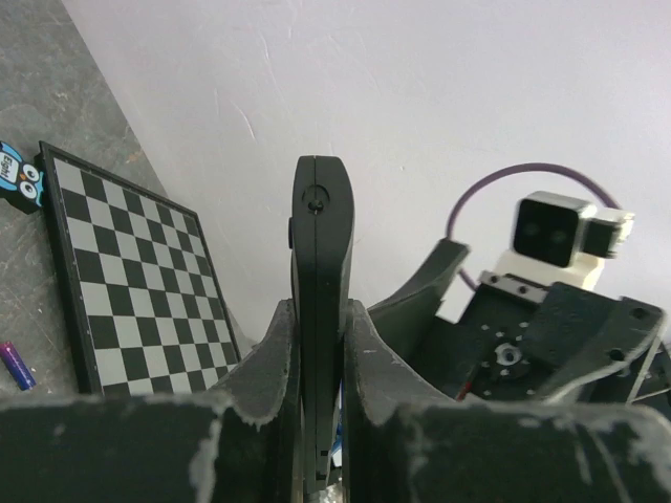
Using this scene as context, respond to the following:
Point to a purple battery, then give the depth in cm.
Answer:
[14,366], 36.1 cm

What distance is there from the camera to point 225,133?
2.436 feet

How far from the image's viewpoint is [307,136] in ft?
2.42

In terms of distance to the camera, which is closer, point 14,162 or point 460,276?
point 14,162

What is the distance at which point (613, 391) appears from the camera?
0.763 feet

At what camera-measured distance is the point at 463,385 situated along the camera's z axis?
27.3cm

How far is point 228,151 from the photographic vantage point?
75.0 cm

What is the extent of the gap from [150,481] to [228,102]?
0.76m

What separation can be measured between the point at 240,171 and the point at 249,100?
116 mm

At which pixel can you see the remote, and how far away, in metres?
(320, 252), 0.098 metres

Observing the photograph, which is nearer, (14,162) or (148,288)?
(14,162)

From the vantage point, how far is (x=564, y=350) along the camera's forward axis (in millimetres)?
256

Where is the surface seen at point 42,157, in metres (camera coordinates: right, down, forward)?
(-0.306, -0.098, 0.466)

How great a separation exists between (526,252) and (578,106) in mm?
508

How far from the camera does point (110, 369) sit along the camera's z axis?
0.44 meters

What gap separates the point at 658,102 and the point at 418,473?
0.85 meters

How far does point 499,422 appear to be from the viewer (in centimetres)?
3.6

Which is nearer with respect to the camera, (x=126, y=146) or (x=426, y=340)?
(x=426, y=340)

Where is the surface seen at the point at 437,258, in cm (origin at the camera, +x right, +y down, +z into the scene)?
(6.8, 0.5, 30.5)
